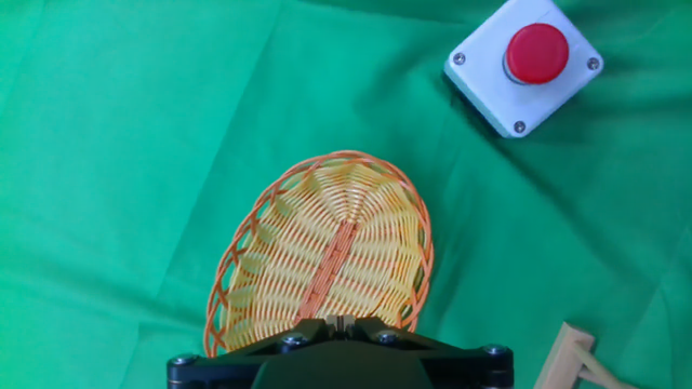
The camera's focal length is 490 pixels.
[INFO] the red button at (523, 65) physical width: 3.4 centimeters
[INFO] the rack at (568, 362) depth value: 37.7 centimeters
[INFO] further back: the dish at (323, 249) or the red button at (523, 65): The dish
